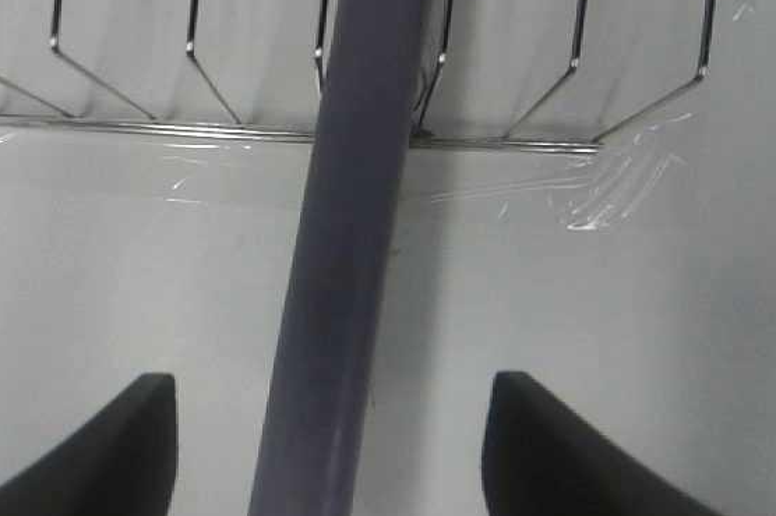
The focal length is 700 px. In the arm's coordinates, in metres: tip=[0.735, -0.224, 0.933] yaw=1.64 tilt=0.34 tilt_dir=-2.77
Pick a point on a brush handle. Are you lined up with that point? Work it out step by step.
Brush handle: pixel (338, 283)
Spot straight below the gripper: (355, 339)
Gap right in the picture ≈ -0.005 m
Gap up in the picture ≈ 0.015 m
Picture right, in the arm's axes = (cos(yaw), sin(yaw)) = (cos(1.64), sin(1.64)) = (-0.069, 0.998)
Picture up, in the arm's axes = (-sin(yaw), cos(yaw)) = (-0.998, -0.069)
Move = gap right * picture right + gap up * picture up = -0.005 * (-0.069, 0.998) + 0.015 * (-0.998, -0.069) = (-0.015, -0.006) m
Target = tip + move = (0.735, -0.224) + (-0.015, -0.006) = (0.720, -0.230) m
Length of the move = sqrt((-0.015)^2 + (-0.006)^2) = 0.016 m
Lined up (within 0.02 m)? 0.016 < 0.02, so yes
